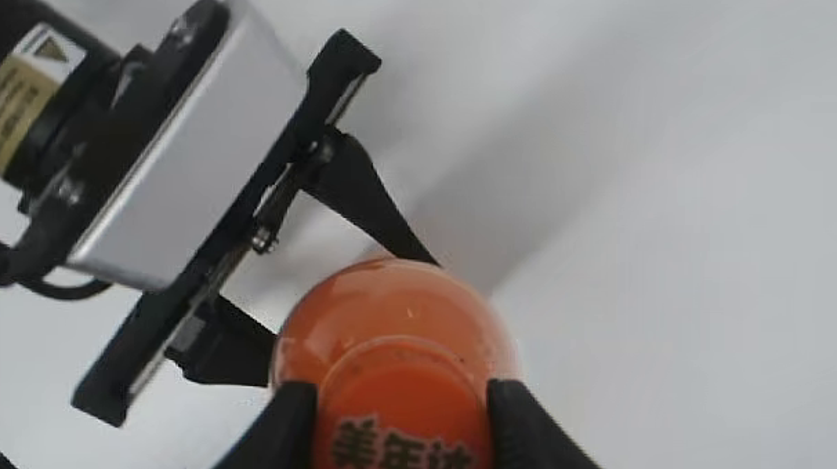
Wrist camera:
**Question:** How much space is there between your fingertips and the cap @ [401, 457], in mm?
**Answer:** 19mm.

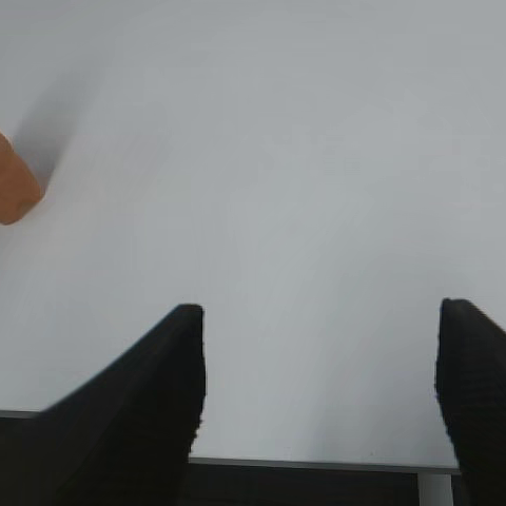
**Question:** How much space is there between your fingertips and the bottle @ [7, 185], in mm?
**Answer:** 410mm.

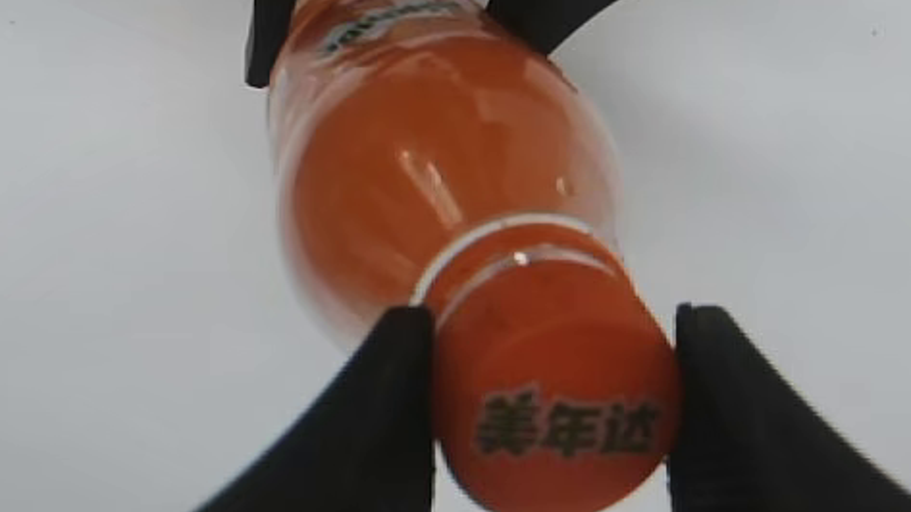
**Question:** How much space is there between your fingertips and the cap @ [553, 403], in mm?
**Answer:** 17mm.

